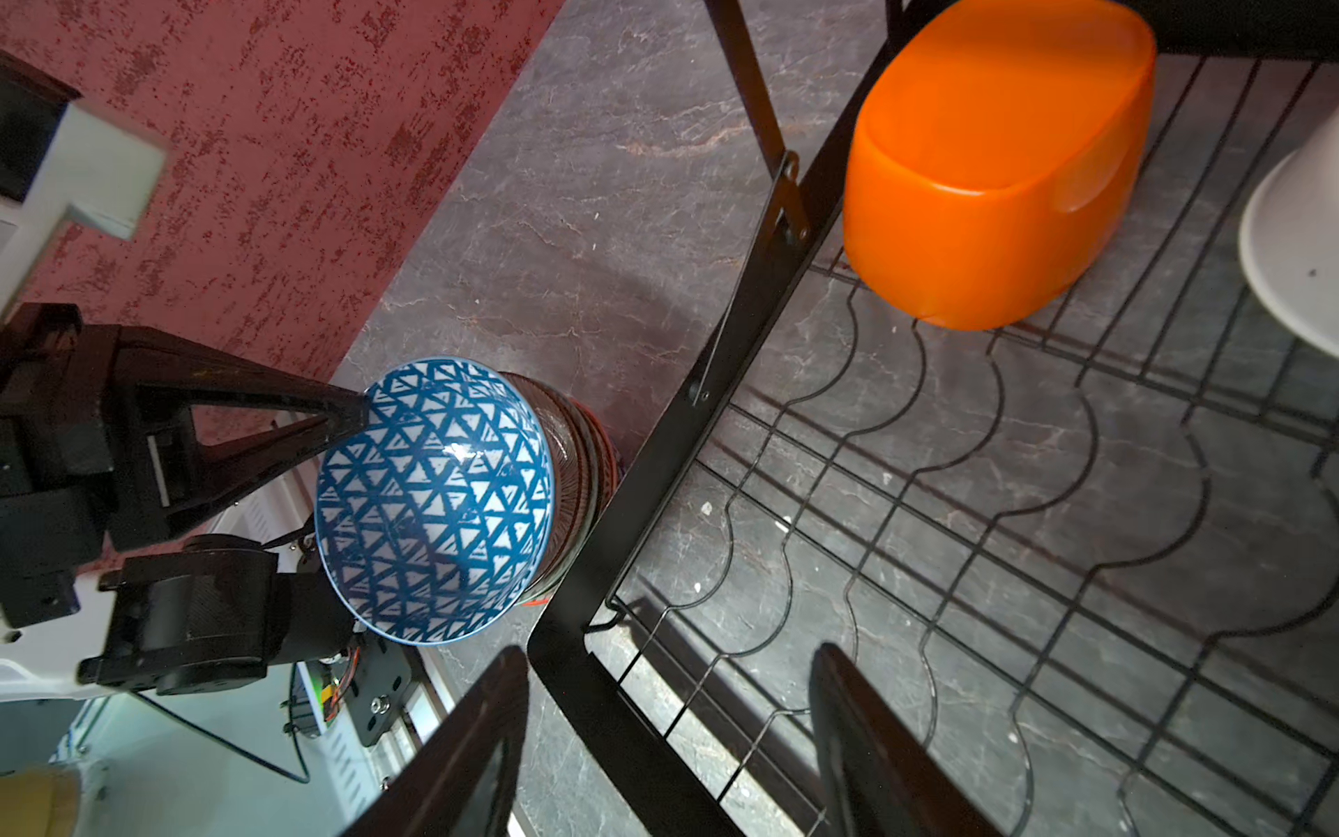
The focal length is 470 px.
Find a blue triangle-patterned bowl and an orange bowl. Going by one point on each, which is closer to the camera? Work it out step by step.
Blue triangle-patterned bowl: at (434, 500), depth ≈ 24.7 cm
Orange bowl: at (992, 165), depth ≈ 16.8 cm
Compare the depths: 16.8 < 24.7
Closer: orange bowl
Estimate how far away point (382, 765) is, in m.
0.352
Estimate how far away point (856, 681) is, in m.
0.076
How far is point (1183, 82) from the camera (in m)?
0.216
